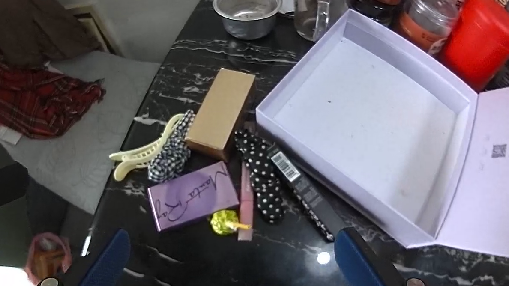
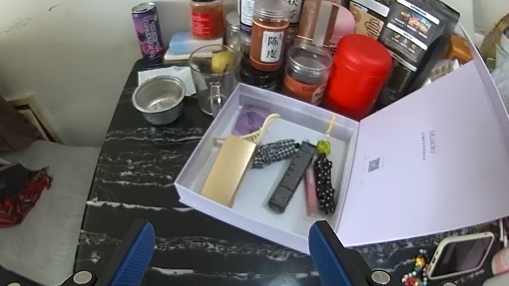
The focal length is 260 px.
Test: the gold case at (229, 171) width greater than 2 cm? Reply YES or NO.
YES
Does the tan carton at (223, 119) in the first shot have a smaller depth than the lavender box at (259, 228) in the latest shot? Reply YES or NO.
YES
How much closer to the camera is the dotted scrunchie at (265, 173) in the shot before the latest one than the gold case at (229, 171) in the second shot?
10.5 cm
